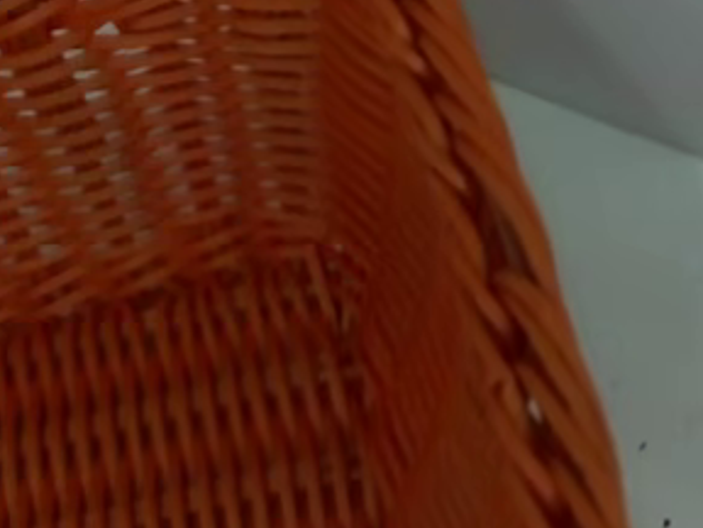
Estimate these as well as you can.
What depth would a depth sensor at the camera report for the spot at (640, 421)?
Options: 300 millimetres | 499 millimetres
300 millimetres
Depth to the spot at (674, 62), please.
Options: 121 millimetres | 189 millimetres | 293 millimetres
293 millimetres
Is the spot at (699, 150) more distant from the camera than 760 millimetres?
Options: No | Yes
No
Is the gap between the camera and the spot at (643, 326) smaller than 100 millimetres?
Options: Yes | No
No
Measure the straight-line distance from the spot at (643, 326) to the spot at (699, 150).
Options: 66 millimetres | 40 millimetres
40 millimetres
Depth estimate for the spot at (696, 311), please.
Options: 158 millimetres | 308 millimetres
308 millimetres
